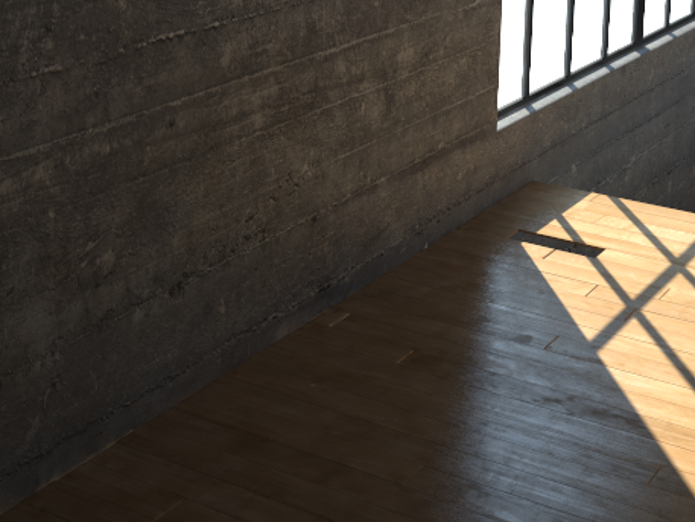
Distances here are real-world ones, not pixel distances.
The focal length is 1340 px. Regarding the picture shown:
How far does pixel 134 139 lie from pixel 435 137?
1161 millimetres

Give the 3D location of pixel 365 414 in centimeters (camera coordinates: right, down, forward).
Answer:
(4, 29, 267)

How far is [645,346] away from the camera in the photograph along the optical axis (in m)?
2.96

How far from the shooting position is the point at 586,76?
14.1ft

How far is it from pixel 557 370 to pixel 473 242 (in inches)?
28.3

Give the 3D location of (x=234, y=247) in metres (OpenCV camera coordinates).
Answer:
(-0.23, -0.03, 2.75)

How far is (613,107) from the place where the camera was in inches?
175

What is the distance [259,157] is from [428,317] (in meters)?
0.59

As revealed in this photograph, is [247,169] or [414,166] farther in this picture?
[414,166]

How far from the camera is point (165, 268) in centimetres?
257

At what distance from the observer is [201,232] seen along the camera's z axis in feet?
8.67

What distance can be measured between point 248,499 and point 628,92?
2620 millimetres

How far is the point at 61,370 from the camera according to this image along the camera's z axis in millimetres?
2393

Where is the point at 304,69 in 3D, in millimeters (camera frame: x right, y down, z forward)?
(-91, -401, 2820)

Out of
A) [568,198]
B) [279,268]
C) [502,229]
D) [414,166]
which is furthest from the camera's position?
[568,198]

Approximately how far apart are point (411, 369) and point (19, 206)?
0.97 metres

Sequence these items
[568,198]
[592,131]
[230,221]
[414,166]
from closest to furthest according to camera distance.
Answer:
[230,221], [414,166], [568,198], [592,131]

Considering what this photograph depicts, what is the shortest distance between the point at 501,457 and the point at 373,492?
26cm

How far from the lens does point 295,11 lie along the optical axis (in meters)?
2.74

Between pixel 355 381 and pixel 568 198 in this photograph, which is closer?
pixel 355 381

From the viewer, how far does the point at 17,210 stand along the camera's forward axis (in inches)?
86.8

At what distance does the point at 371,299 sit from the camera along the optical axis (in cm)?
317
